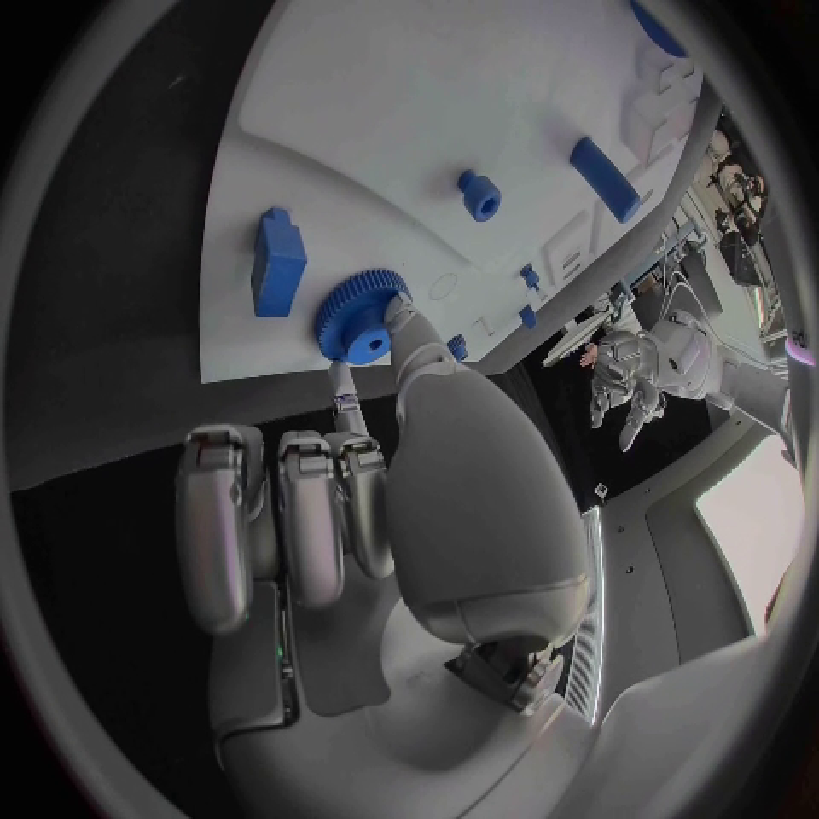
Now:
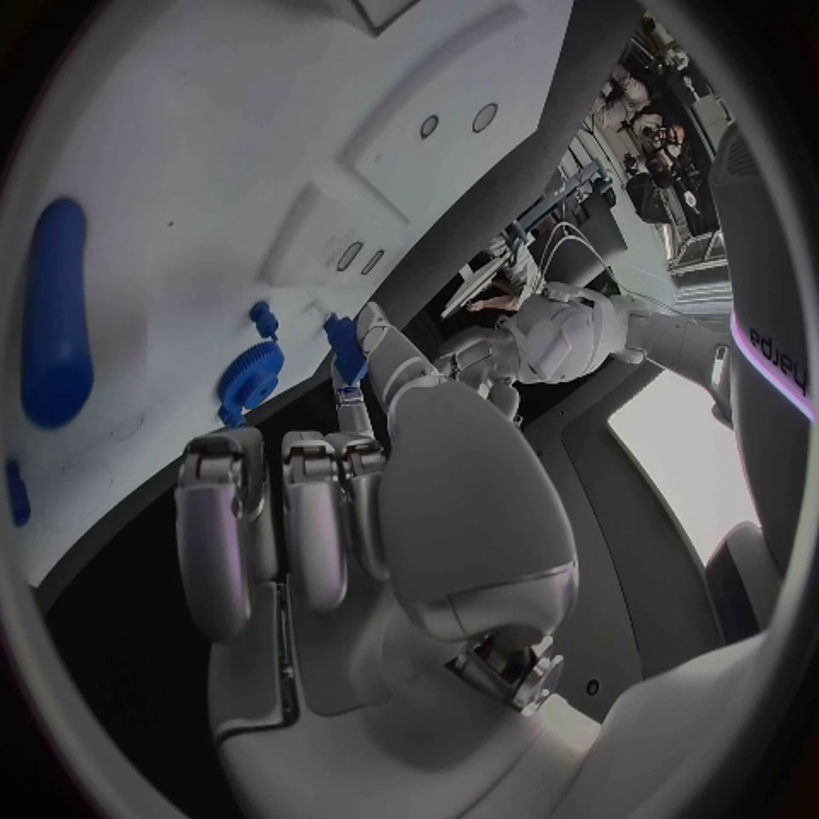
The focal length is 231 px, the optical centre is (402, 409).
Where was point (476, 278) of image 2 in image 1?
[579, 332]
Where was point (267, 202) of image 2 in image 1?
[571, 207]
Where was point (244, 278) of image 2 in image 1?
[540, 242]
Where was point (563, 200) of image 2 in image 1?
[664, 258]
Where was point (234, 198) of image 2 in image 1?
[570, 197]
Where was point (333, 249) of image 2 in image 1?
[569, 251]
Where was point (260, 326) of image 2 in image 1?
[530, 278]
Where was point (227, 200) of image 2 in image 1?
[569, 196]
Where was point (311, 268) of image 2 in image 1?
[559, 257]
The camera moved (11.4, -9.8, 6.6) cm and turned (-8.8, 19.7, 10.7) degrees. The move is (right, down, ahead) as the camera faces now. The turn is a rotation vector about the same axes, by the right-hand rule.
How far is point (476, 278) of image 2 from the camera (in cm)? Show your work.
Match in image 1: (579, 332)
Lens distortion: too large to triangulate
Depth ≈ 131.7 cm
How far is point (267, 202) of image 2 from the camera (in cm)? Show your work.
Match in image 1: (571, 207)
Lens distortion: too large to triangulate
Depth ≈ 7.0 cm
